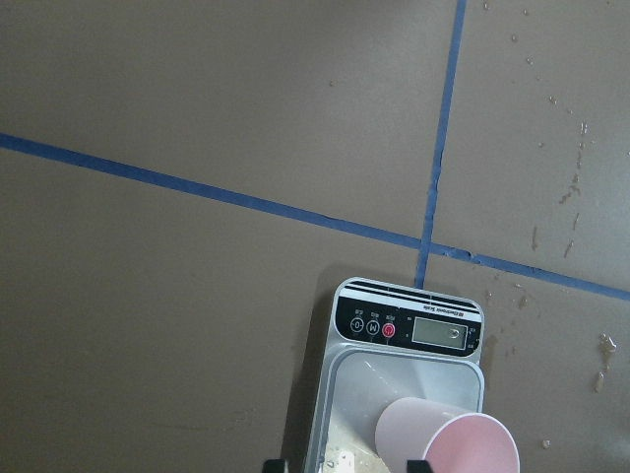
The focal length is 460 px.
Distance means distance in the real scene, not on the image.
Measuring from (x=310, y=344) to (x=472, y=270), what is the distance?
0.574 ft

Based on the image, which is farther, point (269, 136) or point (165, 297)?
point (269, 136)

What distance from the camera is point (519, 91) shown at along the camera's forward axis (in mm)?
469

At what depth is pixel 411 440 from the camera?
30.9 cm

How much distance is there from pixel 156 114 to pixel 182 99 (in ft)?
0.08

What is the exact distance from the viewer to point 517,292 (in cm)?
45.6

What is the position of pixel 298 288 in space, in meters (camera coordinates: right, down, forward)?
(-0.014, 0.041, 0.386)

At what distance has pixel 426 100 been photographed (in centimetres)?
43.5

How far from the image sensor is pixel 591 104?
49.9 centimetres

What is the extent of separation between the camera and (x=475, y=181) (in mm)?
447

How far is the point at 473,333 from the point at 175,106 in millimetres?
320

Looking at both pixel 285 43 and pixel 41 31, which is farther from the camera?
pixel 285 43

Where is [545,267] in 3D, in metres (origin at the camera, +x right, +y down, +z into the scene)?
(0.235, 0.029, 0.468)

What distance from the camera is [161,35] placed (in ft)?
1.19

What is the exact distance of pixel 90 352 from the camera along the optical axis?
335 millimetres

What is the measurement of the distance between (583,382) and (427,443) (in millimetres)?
277

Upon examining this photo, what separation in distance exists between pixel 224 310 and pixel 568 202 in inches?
14.60

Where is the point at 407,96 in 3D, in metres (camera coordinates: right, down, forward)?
(0.085, -0.134, 0.428)

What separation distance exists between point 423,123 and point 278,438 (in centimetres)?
30.7

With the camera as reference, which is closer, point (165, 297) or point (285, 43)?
point (165, 297)

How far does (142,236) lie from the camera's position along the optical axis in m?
0.35
